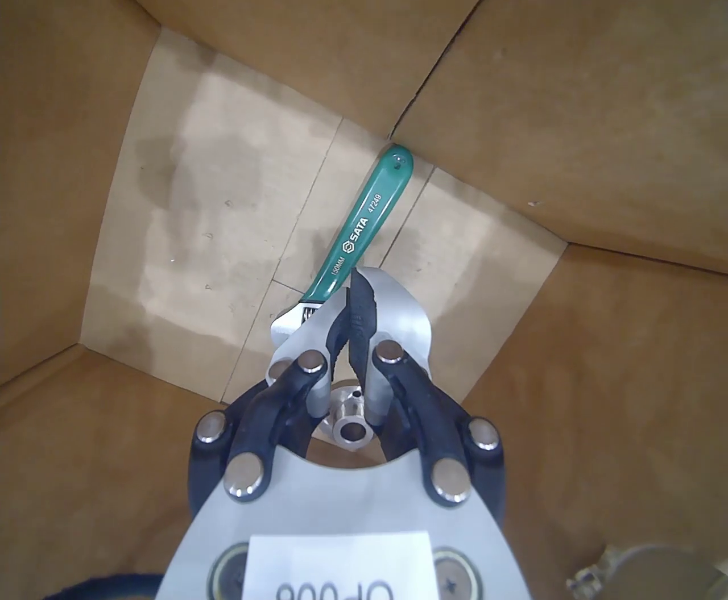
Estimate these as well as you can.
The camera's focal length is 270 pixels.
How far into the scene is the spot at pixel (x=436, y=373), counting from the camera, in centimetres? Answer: 20.6
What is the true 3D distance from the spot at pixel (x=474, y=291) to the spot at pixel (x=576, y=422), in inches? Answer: 3.6
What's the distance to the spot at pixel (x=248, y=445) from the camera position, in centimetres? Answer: 6.3
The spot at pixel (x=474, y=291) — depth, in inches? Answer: 7.4
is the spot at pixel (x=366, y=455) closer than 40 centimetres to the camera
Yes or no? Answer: Yes.
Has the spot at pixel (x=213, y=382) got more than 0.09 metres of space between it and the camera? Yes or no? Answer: Yes.
